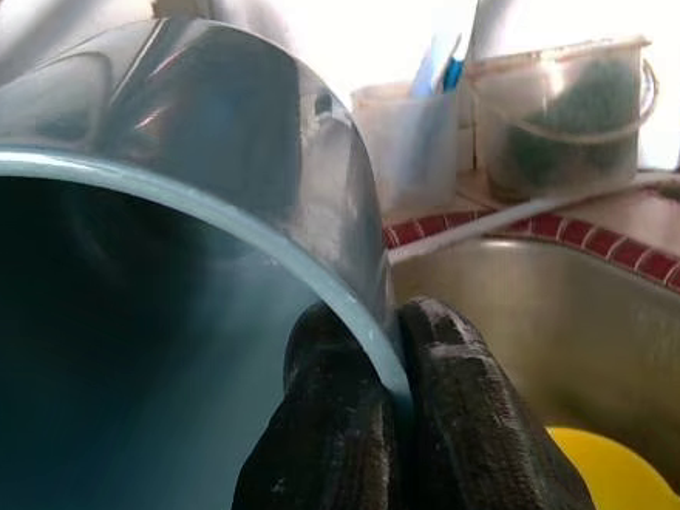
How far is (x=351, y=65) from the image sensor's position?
1.403ft

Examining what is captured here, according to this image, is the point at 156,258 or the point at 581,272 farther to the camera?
the point at 581,272

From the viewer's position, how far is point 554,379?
404mm

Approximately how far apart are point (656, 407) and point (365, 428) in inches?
13.20

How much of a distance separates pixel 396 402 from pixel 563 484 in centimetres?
2.0

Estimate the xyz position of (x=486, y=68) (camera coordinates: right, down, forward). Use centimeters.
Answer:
(9.2, -11.8, 39.7)

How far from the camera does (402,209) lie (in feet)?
1.36

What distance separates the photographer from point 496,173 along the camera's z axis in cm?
41.3

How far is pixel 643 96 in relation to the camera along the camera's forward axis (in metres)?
0.44

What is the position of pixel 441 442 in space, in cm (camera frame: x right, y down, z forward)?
(1.0, 1.9, 6.3)

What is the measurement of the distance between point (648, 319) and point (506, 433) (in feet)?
1.03

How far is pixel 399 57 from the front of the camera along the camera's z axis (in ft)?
1.45

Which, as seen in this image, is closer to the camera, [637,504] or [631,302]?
[637,504]

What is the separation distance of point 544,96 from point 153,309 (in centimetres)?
29.7

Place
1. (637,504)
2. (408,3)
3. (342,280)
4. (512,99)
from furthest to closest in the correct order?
(408,3) → (512,99) → (637,504) → (342,280)

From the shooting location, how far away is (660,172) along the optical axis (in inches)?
17.41

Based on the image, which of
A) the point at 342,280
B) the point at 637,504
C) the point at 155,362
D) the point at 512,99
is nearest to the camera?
the point at 342,280

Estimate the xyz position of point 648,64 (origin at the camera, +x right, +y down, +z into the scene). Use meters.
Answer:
(0.213, -0.132, 0.434)

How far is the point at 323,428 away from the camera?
0.06 meters

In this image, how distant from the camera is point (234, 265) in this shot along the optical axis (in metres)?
0.17

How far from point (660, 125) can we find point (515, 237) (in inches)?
5.85

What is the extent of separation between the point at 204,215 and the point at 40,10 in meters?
0.34

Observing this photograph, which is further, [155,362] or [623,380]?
[623,380]
